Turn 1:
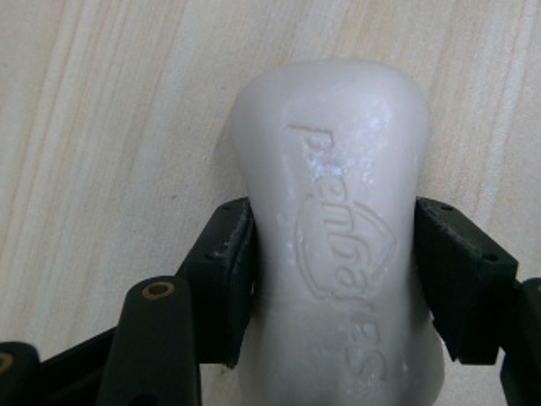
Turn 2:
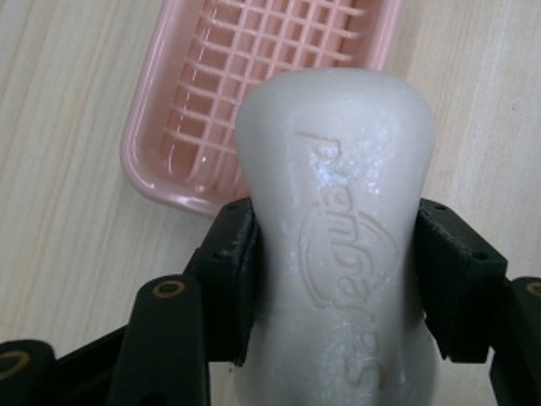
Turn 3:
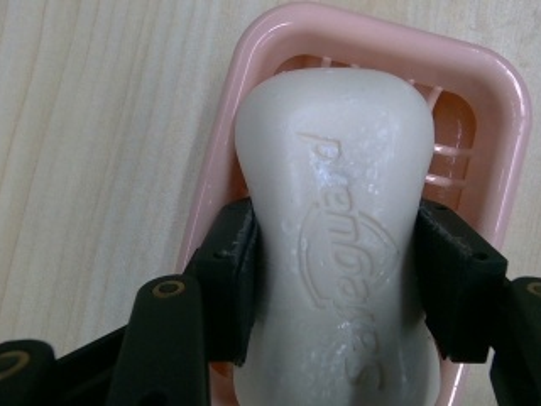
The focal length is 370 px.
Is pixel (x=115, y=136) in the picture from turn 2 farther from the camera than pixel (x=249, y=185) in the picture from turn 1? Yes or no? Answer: yes
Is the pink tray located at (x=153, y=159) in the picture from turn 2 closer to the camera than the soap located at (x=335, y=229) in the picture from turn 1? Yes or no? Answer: no
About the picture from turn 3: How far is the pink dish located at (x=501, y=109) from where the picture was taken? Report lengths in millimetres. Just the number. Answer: 96
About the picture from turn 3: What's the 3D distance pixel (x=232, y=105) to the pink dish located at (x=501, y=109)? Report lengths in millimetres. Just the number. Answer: 74
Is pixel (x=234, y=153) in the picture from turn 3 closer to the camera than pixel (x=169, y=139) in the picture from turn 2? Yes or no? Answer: yes
